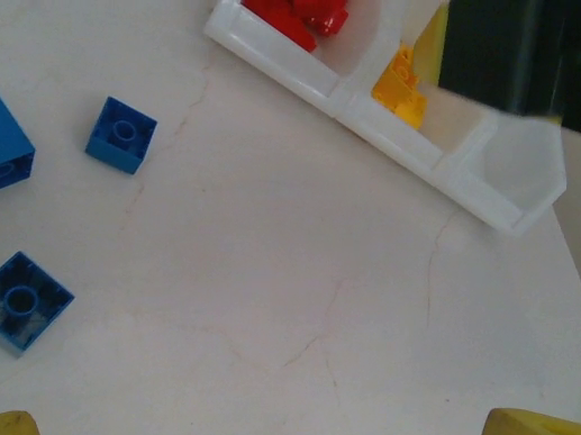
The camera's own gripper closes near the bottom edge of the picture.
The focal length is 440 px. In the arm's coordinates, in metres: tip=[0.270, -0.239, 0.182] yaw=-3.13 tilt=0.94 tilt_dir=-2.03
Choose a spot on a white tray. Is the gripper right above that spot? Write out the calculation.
White tray: at (477, 197)
Where the gripper would land: (88, 433)
Gap right in the image: about 0.315 m
Gap up in the image: about 0.205 m
Image right, in the arm's axes = (cos(yaw), sin(yaw)) = (cos(-3.13), sin(-3.13)) = (-1.000, -0.012)
Image up, in the arm's axes = (-sin(yaw), cos(yaw)) = (0.012, -1.000)
Move = gap right * image right + gap up * image up = 0.315 * (-1.000, -0.012) + 0.205 * (0.012, -1.000) = (-0.313, -0.209) m
Goal = tip + move = (0.270, -0.239) + (-0.313, -0.209) = (-0.043, -0.448) m
Length of the move = sqrt((-0.313)^2 + (-0.209)^2) = 0.376 m
Lined up (within 0.02 m)? 0.376 >= 0.02, so no
